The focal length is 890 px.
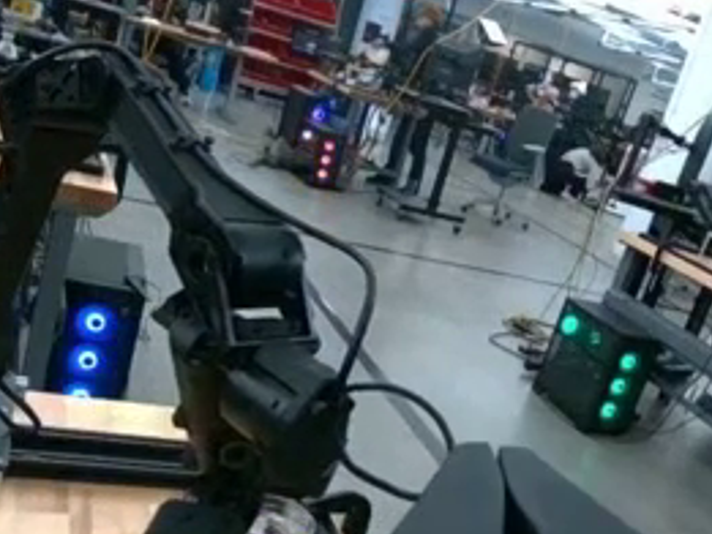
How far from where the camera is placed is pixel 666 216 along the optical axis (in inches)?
128.50

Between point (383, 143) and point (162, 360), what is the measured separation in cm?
330.4

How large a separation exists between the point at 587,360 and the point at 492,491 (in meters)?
3.81

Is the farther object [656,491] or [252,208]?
[656,491]

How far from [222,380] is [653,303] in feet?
10.69

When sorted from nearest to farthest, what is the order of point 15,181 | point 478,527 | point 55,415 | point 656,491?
point 478,527
point 15,181
point 55,415
point 656,491

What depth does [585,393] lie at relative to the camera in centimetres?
375.3

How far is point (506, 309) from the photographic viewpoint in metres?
4.96

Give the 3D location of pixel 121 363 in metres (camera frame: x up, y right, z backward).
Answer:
(-0.269, -0.636, -2.469)

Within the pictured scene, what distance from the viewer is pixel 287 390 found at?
0.56m

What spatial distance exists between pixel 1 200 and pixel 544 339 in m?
4.08

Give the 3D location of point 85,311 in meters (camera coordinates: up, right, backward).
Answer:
(-0.123, -0.703, -2.388)

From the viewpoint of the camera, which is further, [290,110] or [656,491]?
[290,110]

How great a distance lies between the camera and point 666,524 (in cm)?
311.4

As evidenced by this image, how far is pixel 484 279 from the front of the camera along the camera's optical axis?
5.27 m

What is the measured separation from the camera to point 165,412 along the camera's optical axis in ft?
3.47

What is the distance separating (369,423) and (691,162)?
1618 mm

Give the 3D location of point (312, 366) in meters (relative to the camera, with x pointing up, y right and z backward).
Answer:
(-0.064, -0.027, -0.567)

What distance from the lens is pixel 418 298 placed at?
4823mm

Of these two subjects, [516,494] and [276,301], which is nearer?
[516,494]

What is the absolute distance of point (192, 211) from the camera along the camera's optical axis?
1.949 ft

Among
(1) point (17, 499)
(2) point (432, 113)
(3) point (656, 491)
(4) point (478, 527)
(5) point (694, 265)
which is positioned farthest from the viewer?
(2) point (432, 113)

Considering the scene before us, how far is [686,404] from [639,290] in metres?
0.85
